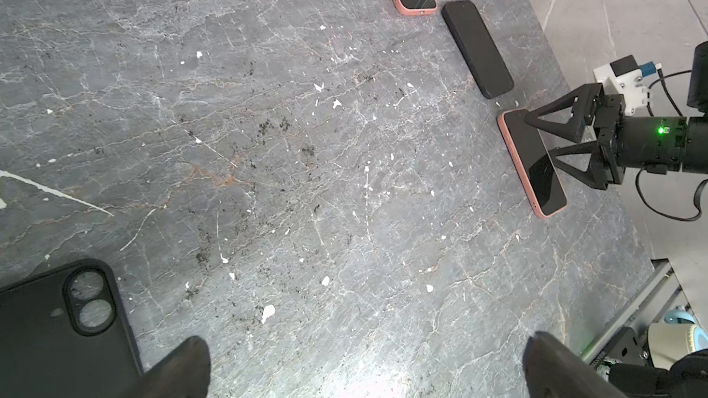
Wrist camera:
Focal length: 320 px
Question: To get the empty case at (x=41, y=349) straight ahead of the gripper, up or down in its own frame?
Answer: down

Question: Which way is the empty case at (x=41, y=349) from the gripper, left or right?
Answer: left

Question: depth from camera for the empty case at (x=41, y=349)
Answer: 0.189 metres

